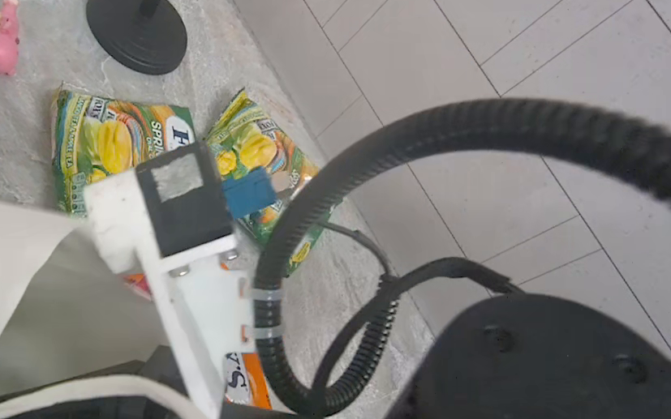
With point [49, 44] set to zero depth, point [542, 22] sits at 13.4 centimeters.
As the crow flies, point [599, 246] to point [163, 49] is 49.2 centimeters.
From the camera's viewpoint, the closer of point [163, 49] and point [494, 340] is point [494, 340].
The depth of point [214, 36] is 66.8 centimeters.
The picture puts point [599, 246] at a depth of 64.7 centimeters.
Point [350, 242] has a depth from the camera of 65.3 centimeters.
The Euclidean distance from point [350, 242] to point [542, 22] measures 27.5 centimeters.
